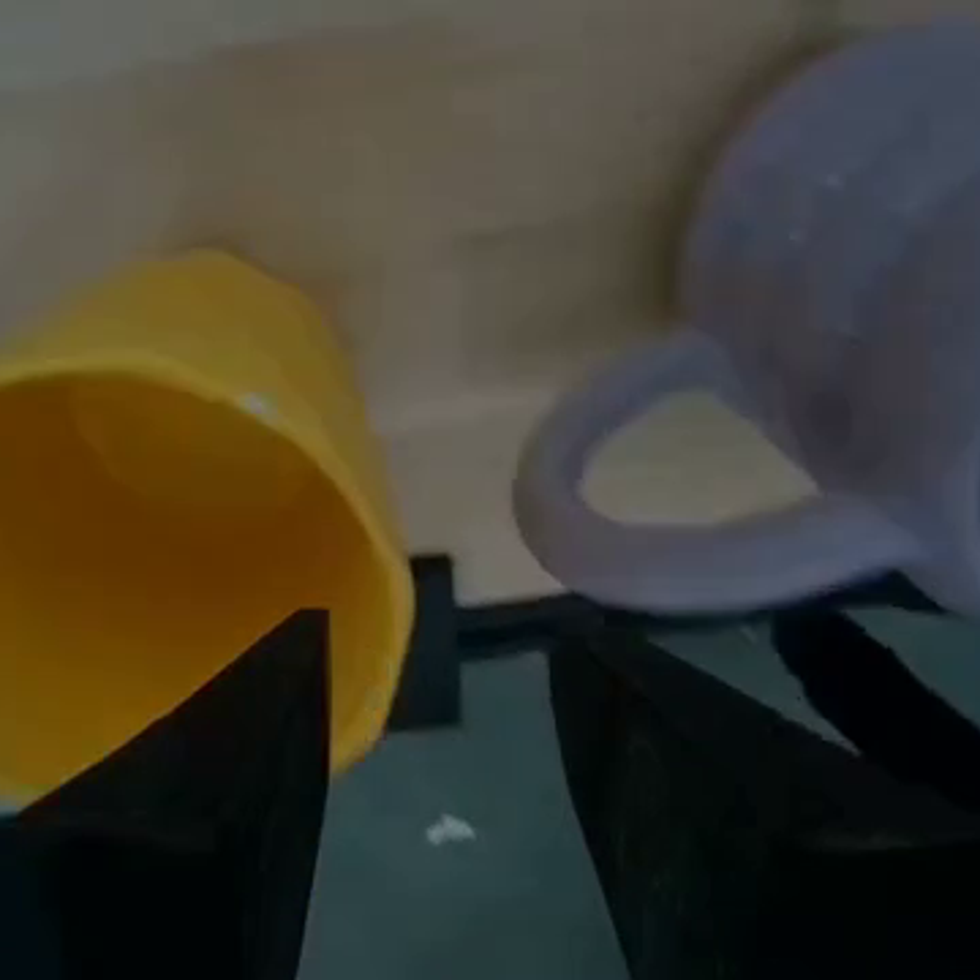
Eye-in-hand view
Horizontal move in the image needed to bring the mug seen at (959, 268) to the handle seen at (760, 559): left.
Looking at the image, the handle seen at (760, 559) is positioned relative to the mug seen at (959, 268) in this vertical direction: down.
